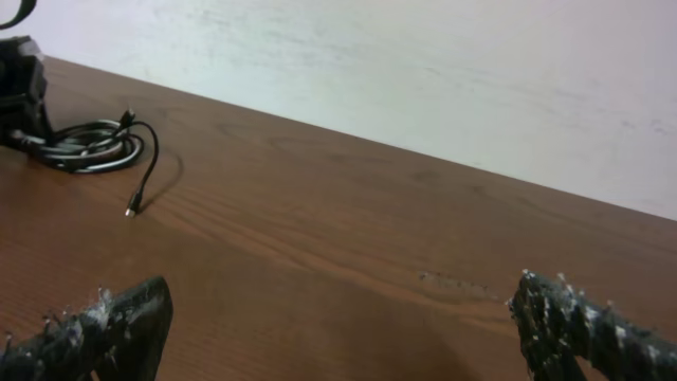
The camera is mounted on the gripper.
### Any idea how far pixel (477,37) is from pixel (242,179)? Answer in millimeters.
Around 386 millimeters.

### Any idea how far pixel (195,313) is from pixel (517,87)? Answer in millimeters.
Around 516 millimeters.

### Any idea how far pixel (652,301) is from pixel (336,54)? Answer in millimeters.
Around 516 millimeters.

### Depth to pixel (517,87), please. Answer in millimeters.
Around 509 millimeters.

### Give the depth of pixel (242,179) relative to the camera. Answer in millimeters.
Around 443 millimeters.

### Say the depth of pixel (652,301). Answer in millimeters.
Around 377 millimeters.

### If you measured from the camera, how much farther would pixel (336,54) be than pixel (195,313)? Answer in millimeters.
Around 278 millimeters.

